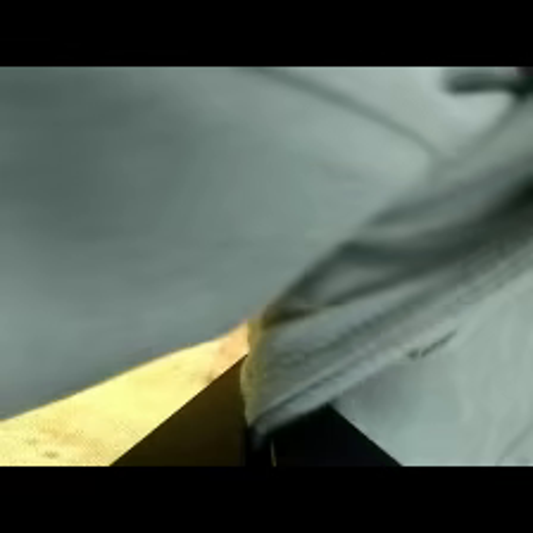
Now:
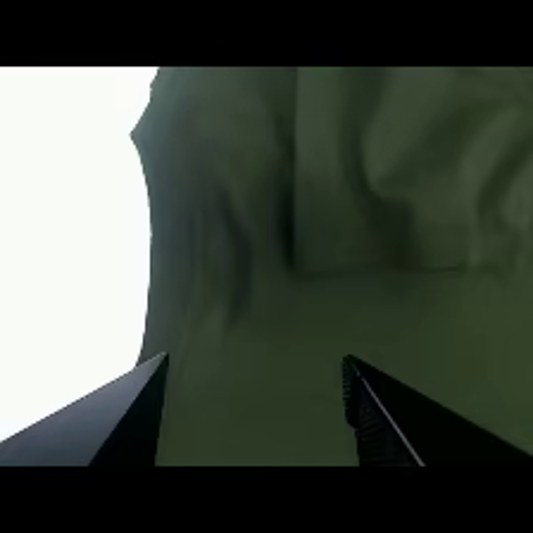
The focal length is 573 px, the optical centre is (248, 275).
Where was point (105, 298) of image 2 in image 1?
out of view
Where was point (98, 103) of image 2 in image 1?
out of view
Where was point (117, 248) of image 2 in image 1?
out of view
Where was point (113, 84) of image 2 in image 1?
out of view
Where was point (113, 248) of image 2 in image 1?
out of view
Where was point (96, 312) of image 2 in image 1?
out of view
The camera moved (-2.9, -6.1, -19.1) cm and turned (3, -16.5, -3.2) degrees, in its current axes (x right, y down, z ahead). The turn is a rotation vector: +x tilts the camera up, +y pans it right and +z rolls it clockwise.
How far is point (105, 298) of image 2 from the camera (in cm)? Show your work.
Match in image 1: out of view, so can't triangulate
Estimated depth: about 29.5 cm
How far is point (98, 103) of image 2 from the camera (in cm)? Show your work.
Match in image 1: out of view, so can't triangulate
Estimated depth: about 27.0 cm
